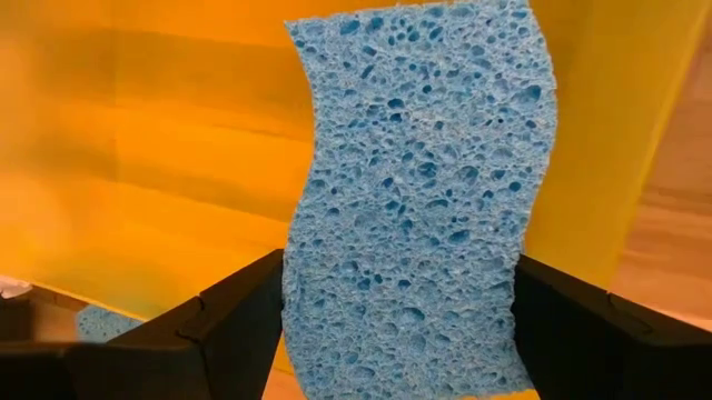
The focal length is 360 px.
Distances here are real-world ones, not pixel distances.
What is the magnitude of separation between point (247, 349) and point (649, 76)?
17.0cm

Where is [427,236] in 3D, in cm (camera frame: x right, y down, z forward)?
(1.6, 0.8, 8.7)

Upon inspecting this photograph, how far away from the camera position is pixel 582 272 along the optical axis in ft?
0.526

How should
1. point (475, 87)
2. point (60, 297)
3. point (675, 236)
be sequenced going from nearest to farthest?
point (475, 87)
point (675, 236)
point (60, 297)

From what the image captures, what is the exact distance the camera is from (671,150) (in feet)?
0.467

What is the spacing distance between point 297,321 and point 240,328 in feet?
0.078

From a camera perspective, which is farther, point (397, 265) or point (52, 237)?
point (52, 237)

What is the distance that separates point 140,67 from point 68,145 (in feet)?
0.242

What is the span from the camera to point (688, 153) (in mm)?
141

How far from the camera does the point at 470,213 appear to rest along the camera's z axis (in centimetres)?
8.6

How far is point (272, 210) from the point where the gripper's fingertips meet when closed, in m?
0.106

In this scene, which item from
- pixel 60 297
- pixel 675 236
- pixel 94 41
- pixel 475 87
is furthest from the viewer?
pixel 60 297

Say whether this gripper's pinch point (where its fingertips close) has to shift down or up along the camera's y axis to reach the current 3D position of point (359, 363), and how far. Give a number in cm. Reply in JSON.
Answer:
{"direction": "down", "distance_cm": 2.3}

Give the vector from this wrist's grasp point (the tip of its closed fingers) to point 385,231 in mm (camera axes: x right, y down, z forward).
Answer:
(-4, -11, -21)

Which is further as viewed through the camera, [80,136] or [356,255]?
[80,136]

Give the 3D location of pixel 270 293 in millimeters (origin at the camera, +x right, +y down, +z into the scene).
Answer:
(-21, 22, 86)

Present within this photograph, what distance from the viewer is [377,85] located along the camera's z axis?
0.084 m

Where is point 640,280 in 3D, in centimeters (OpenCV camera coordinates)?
(12.2, 3.5, 15.6)

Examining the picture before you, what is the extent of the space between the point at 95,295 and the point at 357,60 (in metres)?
0.249

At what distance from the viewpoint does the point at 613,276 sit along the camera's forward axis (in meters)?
0.158

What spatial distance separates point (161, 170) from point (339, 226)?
166mm

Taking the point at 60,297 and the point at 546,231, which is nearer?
the point at 546,231

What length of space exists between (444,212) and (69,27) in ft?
0.787

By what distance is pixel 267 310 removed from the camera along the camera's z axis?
0.276 feet

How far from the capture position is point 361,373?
92 mm

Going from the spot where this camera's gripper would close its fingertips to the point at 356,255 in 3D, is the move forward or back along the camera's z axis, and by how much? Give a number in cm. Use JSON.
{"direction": "back", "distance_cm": 2.0}

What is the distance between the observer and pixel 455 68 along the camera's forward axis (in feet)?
0.270
